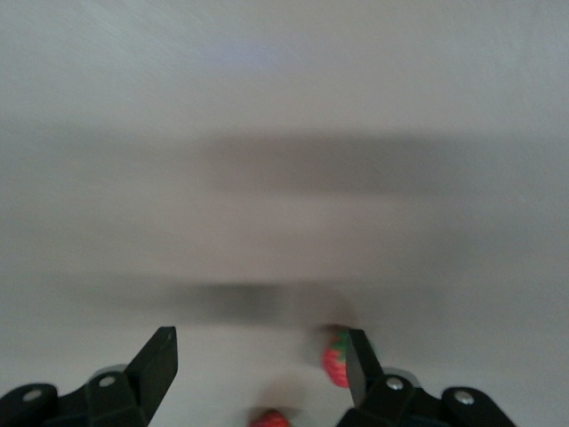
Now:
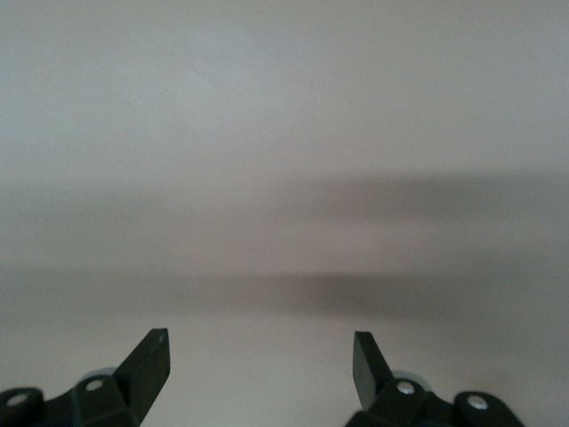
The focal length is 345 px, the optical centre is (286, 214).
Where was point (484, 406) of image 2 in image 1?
on the gripper
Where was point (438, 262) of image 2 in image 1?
[197, 246]
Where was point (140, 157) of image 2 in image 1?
out of view
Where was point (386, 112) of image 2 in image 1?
[96, 18]
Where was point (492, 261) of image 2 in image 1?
[265, 245]
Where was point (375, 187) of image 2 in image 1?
[96, 136]
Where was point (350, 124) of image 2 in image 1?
[42, 32]
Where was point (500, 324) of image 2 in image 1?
[280, 323]
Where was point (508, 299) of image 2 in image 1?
[289, 294]
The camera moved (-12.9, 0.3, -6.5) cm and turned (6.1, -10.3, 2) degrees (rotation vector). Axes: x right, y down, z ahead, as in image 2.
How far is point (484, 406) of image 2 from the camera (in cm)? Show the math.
Same point in image 1: it moves with the camera, so can't triangulate
Depth ≈ 9.5 cm
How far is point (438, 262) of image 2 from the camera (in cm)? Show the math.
Same point in image 1: (197, 246)
Lens distortion: small
With the camera's turn undone = (197, 246) rotated by (-6.1, 10.3, -2) degrees = (262, 284)
Disparity in x = 262 - 438 = -176 px
Pixels from centre = 262 - 286 = -24 px
Depth = (focal length × move right - pixels from centre × move ahead) / disparity = (345 × (-12.9) - (-24) × (-6.5)) / (-176) = (-4450.5 - 156) / (-176) = -4606.5 / (-176) = 26.2 cm
